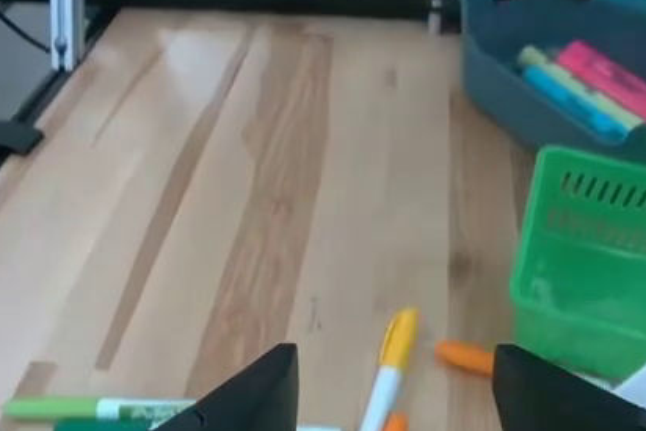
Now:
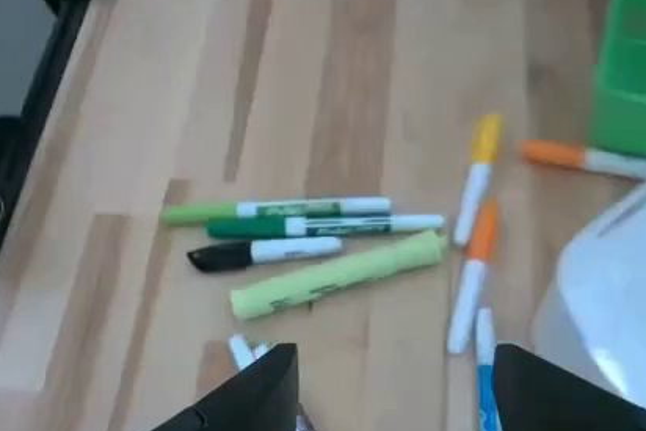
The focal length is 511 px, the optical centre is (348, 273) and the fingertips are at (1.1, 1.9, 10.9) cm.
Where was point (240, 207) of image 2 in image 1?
[102, 405]
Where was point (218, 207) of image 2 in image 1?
[78, 402]
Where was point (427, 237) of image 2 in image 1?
out of view
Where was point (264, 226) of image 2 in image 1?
out of view
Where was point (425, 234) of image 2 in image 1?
out of view
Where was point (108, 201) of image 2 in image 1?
out of view
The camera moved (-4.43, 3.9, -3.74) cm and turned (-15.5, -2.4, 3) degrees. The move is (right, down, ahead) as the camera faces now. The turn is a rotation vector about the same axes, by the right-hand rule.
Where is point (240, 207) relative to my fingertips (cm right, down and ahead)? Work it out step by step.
Same point in image 1: (102, 405)
Lens distortion: small
Without the rotation = (102, 405) rotated by (15.5, 2.4, -3) degrees = (139, 274)
Parallax in x = 139 − 240 = -101 px
Pixels from centre = 139 − 348 = -209 px
Depth = (focal length × move right − pixels from centre × move ahead) / parallax = (511 × (-4.43) − (-209) × (-3.74)) / (-101) = (-2263.73 − 781.66) / (-101) = -3045.39 / (-101) = 30.2 cm
Right of the camera = (x − centre x) × depth / focal length = (240 − 348) × 30.2 / 511 = -6.4 cm
Down from the camera = (y − centre y) × depth / focal length = (207 − 273) × 30.2 / 511 = -3.9 cm
From the fingertips = (right, down, depth) − fingertips = (-6.4, -3.9, 30.2) − (1.1, 1.9, 10.9) = (-7.5, -5.8, 19.3) cm
Between the fingers? no
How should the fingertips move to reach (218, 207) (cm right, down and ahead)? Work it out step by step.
Same point in image 1: (78, 402)
Lens distortion: small
Without the rotation = (78, 402) rotated by (15.5, 2.4, -3) degrees = (116, 273)
Parallax in x = 116 − 218 = -102 px
Pixels from centre = 116 − 348 = -232 px
Depth = (focal length × move right − pixels from centre × move ahead) / parallax = (511 × (-4.43) − (-232) × (-3.74)) / (-102) = (-2263.73 − 867.68) / (-102) = -3131.41 / (-102) = 30.7 cm
Right of the camera = (x − centre x) × depth / focal length = (218 − 348) × 30.7 / 511 = -7.8 cm
Down from the camera = (y − centre y) × depth / focal length = (207 − 273) × 30.7 / 511 = -4.0 cm
From the fingertips = (right, down, depth) − fingertips = (-7.8, -4.0, 30.7) − (1.1, 1.9, 10.9) = (-8.9, -5.9, 19.8) cm
Between the fingers? no
